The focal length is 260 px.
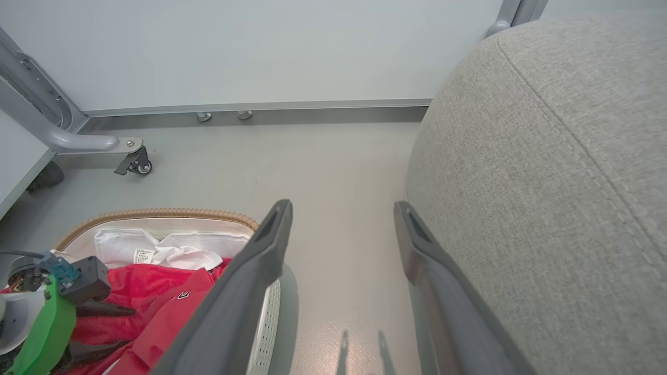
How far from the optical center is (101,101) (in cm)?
59.0

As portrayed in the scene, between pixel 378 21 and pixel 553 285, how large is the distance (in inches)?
18.53

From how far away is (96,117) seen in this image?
25.05 inches

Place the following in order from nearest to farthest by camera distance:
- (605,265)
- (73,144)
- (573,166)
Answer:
(605,265) → (573,166) → (73,144)

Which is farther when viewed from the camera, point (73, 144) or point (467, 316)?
point (73, 144)

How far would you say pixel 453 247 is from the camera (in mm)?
208

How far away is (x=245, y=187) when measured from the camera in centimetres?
53.8

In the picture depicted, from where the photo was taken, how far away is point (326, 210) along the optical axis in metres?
0.492

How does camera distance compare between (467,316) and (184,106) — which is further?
(184,106)

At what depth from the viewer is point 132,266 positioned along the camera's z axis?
331 mm

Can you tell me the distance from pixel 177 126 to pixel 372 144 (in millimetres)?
523

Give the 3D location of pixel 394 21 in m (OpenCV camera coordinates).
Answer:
(0.107, -0.292, 0.443)

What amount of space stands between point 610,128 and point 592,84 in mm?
36

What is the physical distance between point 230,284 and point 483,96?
219 millimetres

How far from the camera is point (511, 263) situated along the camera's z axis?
147mm

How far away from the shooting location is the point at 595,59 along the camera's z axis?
154 millimetres

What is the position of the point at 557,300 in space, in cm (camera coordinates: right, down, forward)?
(10.9, 5.5, 12.1)

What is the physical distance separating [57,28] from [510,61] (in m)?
0.751

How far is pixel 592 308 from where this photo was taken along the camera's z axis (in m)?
0.108

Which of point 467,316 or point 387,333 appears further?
point 387,333

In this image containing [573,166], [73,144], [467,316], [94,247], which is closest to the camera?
[467,316]

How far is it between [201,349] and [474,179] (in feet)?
0.628

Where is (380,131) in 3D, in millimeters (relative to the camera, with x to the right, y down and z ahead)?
(112, -134, 615)
